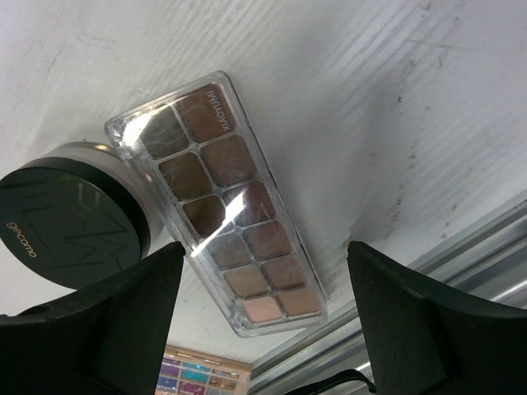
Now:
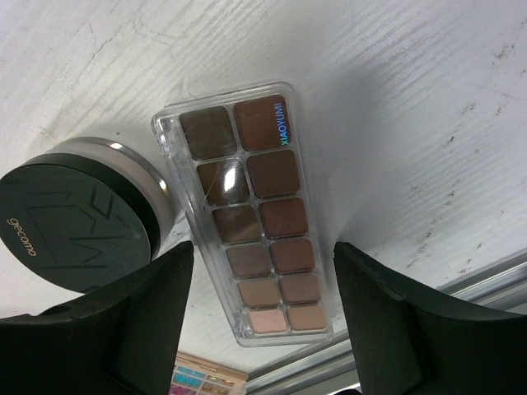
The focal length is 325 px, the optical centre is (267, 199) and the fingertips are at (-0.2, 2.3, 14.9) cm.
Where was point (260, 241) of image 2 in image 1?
[233, 229]
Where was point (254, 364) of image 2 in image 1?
[257, 354]
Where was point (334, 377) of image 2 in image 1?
[343, 360]
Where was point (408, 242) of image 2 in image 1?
[381, 212]
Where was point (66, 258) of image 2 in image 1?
[64, 258]
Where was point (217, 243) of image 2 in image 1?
[194, 236]
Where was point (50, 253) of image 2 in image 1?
[49, 253]
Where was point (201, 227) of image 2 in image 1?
[175, 222]
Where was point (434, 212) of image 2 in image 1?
[399, 177]
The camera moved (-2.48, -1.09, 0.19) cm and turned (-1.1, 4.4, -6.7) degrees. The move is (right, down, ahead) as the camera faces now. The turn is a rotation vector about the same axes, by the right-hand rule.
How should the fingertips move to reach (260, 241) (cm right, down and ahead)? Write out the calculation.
Same point in image 1: (233, 229)
Lens distortion: small
With the camera's turn undone = (233, 229) rotated by (1.1, -4.4, 6.7) degrees = (205, 217)
Parallax in x = 205 - 260 = -55 px
Pixels from centre = 205 - 267 = -62 px
Depth = (focal length * move right - pixels from centre * move ahead) / parallax = (325 * (-2.48) - (-62) * 0.19) / (-55) = (-806 - (-11.78)) / (-55) = -794.22 / (-55) = 14.4 cm
Right of the camera = (x - centre x) * depth / focal length = (260 - 267) * 14.4 / 325 = -0.3 cm
Down from the camera = (y - centre y) * depth / focal length = (241 - 199) * 14.4 / 325 = 1.9 cm
From the fingertips = (right, down, depth) - fingertips = (-0.3, 1.9, 14.4) - (-0.2, 2.3, 14.9) = (-0.1, -0.4, -0.5) cm
Is that point where the fingertips would close? yes
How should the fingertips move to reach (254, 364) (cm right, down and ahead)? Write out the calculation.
Same point in image 1: (257, 354)
Lens distortion: small
With the camera's turn undone = (257, 354) rotated by (1.1, -4.4, 6.7) degrees = (214, 344)
Parallax in x = 214 - 254 = -40 px
Pixels from centre = 214 - 267 = -53 px
Depth = (focal length * move right - pixels from centre * move ahead) / parallax = (325 * (-2.48) - (-53) * 0.19) / (-40) = (-806 - (-10.07)) / (-40) = -795.93 / (-40) = 19.9 cm
Right of the camera = (x - centre x) * depth / focal length = (254 - 267) * 19.9 / 325 = -0.8 cm
Down from the camera = (y - centre y) * depth / focal length = (364 - 199) * 19.9 / 325 = 10.1 cm
From the fingertips = (right, down, depth) - fingertips = (-0.8, 10.1, 19.9) - (-0.2, 2.3, 14.9) = (-0.6, 7.8, 5.0) cm
Is that point where the fingertips would close? no
